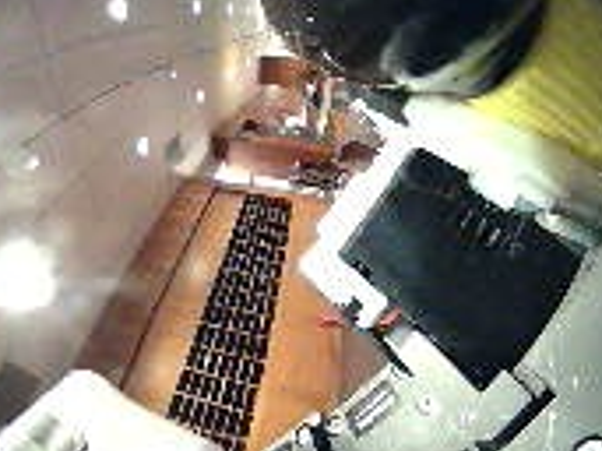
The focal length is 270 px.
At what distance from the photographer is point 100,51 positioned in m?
1.978

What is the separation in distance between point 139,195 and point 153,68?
69.15 inches

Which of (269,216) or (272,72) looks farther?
(272,72)

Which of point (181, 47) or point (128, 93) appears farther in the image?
point (181, 47)

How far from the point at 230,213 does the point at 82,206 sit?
2.383 m

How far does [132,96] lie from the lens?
2694 millimetres

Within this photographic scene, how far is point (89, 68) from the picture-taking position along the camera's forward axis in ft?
6.283

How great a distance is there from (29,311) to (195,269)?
2.177 meters

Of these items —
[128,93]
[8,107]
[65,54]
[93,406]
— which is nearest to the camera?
[93,406]

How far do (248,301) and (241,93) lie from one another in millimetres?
5323

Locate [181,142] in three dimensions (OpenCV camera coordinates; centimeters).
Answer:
(-192.9, -146.3, 418.0)

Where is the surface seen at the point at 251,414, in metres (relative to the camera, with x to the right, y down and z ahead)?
(-0.428, 1.977, 2.366)

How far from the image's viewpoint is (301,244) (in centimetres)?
410.1

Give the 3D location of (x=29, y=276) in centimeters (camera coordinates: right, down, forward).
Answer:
(-238.5, 36.8, 156.8)

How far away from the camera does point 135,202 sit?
3.207m

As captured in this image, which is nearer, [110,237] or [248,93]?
[110,237]

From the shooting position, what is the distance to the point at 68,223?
2.032m

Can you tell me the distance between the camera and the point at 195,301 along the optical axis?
10.292ft

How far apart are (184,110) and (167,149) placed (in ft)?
2.644

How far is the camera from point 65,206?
6.436 ft

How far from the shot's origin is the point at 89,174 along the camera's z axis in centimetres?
224.8

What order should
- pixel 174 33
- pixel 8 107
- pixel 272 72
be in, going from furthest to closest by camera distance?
pixel 272 72, pixel 174 33, pixel 8 107

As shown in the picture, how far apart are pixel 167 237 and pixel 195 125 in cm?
220.9
